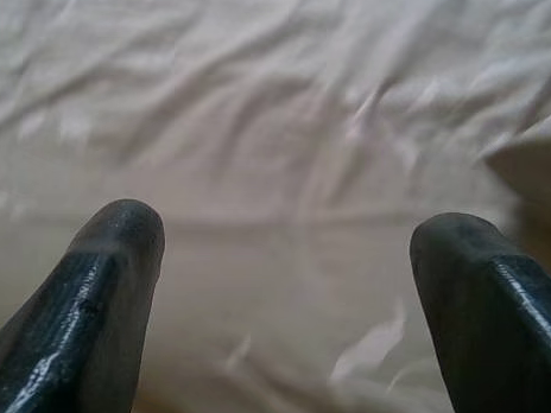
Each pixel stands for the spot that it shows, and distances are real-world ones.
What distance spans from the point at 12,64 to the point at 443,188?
0.399 metres

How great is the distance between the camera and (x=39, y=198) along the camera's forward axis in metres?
0.360

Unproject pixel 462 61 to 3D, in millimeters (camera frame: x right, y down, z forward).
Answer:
(170, -133, 439)

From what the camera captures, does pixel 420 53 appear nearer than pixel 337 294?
No

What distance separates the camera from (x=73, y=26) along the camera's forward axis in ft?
1.500

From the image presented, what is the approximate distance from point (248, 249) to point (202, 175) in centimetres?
7.5

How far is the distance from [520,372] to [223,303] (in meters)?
0.271

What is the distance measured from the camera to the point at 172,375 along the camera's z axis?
0.305 m

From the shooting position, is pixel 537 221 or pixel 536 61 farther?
pixel 536 61

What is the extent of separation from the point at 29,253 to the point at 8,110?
0.472 ft

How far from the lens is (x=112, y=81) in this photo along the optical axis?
421mm

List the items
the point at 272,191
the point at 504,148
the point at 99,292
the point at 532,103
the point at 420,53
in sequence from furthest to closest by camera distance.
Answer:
the point at 420,53
the point at 532,103
the point at 272,191
the point at 504,148
the point at 99,292

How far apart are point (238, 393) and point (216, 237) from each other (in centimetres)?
10.9

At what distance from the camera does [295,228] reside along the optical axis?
0.353m

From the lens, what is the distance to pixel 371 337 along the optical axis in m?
0.313

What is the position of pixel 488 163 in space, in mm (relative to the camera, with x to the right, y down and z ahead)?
(146, -30, 331)

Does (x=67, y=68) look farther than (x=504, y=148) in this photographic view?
Yes

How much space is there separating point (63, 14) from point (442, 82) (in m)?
0.374

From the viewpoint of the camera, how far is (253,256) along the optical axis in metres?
0.341

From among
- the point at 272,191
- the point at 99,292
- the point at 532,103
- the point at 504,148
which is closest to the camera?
the point at 99,292

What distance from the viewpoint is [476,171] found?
1.241 ft

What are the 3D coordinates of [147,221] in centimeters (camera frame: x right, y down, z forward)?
(-2.6, 0.3, 9.5)

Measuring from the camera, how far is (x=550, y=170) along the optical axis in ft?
1.050
